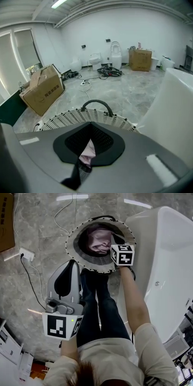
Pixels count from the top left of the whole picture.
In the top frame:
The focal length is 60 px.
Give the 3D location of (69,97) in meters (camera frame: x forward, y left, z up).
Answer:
(1.036, 0.517, -0.022)

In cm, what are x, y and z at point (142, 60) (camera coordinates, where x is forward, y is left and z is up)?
(128.4, -134.1, 102.8)

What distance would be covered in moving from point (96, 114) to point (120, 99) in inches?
25.63

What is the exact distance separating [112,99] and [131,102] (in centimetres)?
26.8

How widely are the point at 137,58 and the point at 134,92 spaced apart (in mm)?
1246

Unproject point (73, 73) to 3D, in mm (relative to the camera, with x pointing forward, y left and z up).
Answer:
(1877, 825, 804)

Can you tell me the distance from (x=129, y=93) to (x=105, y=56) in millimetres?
2125

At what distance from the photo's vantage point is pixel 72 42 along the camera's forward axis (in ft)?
6.548

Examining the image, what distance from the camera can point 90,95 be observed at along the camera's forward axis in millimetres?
993

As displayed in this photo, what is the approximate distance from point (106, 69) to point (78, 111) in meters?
1.575

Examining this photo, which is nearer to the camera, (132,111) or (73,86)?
(132,111)

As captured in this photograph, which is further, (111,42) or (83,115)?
(111,42)

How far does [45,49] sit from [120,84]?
9.705 ft

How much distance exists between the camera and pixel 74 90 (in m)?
1.216

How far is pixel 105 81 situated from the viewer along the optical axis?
1297mm

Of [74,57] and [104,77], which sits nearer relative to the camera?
[104,77]

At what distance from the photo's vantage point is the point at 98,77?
59.17 inches

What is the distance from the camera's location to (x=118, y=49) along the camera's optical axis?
5.537 feet

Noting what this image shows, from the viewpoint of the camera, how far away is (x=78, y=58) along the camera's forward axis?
2.302 m

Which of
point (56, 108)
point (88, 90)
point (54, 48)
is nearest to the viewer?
point (56, 108)

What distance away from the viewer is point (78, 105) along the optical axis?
0.852 m

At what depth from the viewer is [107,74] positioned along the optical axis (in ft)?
4.754

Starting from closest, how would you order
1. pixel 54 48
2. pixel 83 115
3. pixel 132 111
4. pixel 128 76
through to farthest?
1. pixel 83 115
2. pixel 132 111
3. pixel 128 76
4. pixel 54 48
